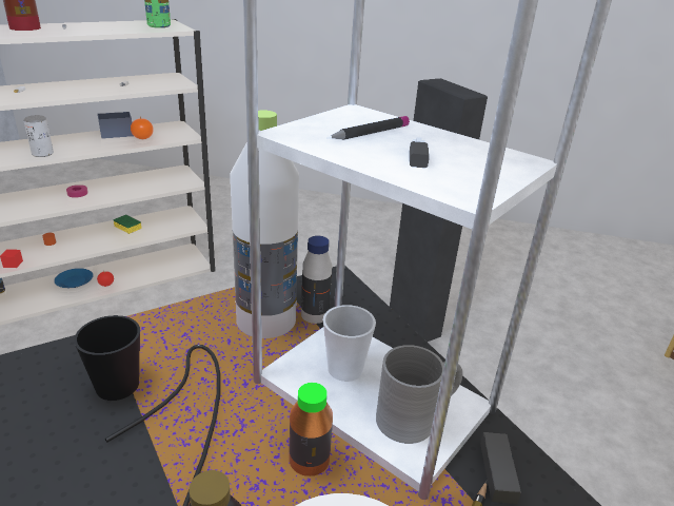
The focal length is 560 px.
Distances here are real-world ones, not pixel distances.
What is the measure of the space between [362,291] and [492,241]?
1.934m

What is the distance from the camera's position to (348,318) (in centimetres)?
72.5

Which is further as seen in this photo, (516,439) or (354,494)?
(516,439)

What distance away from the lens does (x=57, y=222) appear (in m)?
2.629

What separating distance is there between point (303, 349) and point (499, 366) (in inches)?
10.15

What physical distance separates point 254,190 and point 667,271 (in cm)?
255.1

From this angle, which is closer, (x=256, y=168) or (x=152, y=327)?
(x=256, y=168)

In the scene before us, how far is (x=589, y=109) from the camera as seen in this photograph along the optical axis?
257.0 cm

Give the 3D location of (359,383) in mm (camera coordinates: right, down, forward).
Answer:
(29, 166, 712)

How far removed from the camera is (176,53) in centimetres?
208.6

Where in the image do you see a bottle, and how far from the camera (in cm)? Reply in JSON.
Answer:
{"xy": [311, 430], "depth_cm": 56.9}

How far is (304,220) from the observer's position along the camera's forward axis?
2.789 metres

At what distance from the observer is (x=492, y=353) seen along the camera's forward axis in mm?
1997

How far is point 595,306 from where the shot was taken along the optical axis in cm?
229.0

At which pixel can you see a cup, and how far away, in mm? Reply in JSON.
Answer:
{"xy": [114, 366], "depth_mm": 646}

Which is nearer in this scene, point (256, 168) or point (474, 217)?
point (474, 217)

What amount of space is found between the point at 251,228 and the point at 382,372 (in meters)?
0.214

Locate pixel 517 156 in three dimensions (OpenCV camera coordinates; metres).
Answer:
(0.175, -0.093, 0.541)

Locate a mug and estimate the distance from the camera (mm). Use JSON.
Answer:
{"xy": [405, 402], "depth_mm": 602}

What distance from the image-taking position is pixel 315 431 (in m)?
0.570
